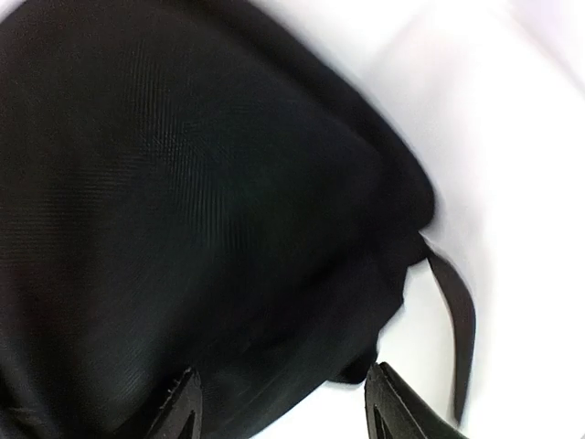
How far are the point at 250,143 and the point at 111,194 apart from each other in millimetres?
52

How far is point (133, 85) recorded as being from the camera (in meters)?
0.086

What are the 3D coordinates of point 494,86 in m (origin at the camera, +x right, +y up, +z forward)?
(0.164, 0.105, 0.195)

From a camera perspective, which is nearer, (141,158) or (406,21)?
(141,158)

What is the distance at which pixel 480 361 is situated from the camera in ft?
0.649

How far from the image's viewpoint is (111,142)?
0.083 meters

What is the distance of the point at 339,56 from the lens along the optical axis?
0.653 feet

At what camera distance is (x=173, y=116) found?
0.094 metres

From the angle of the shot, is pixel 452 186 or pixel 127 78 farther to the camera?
pixel 452 186

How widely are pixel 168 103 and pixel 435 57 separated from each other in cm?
20.1

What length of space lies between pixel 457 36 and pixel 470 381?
274 millimetres

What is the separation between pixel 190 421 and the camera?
0.082m

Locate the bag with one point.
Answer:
[184,202]

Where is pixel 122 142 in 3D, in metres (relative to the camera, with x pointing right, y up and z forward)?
(-0.050, 0.024, 0.085)

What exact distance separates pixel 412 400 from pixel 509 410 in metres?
0.247

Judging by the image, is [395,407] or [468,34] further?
[468,34]

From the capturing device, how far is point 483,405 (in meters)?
0.198

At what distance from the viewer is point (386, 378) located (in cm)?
7.8
